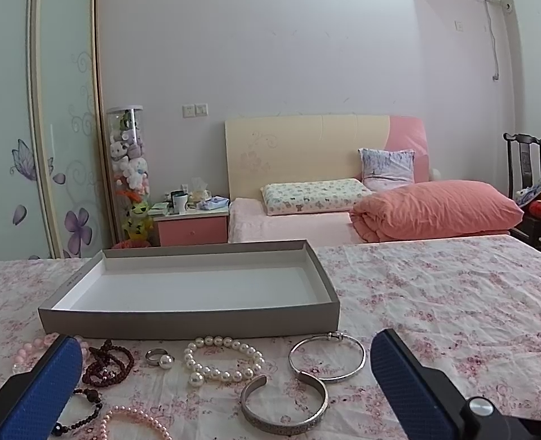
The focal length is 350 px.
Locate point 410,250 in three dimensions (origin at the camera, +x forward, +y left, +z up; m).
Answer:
(0.563, -0.242, -0.050)

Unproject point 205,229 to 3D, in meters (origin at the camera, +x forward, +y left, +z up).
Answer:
(2.116, 0.399, -0.060)

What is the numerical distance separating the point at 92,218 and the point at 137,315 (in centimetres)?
200.1

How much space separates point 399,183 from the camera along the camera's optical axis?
2.240m

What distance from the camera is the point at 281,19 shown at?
220.1cm

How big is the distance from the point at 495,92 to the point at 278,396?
3.248 meters

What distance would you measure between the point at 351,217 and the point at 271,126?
90.6 centimetres

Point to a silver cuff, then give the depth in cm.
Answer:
(284, 404), 24.2 cm

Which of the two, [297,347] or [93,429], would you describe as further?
[297,347]

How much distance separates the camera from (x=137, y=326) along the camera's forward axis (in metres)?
0.319

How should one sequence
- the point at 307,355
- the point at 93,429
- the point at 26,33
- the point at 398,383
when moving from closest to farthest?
the point at 398,383, the point at 93,429, the point at 307,355, the point at 26,33

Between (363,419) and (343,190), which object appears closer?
(363,419)

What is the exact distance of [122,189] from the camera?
7.098ft

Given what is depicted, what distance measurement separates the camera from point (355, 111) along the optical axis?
7.868ft

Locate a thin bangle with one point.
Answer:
[326, 357]

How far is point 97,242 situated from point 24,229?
807 millimetres

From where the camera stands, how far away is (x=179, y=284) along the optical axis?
0.461 metres

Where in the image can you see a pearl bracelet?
(225, 360)

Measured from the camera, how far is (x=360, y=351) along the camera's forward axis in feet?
0.999

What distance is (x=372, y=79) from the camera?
2357mm
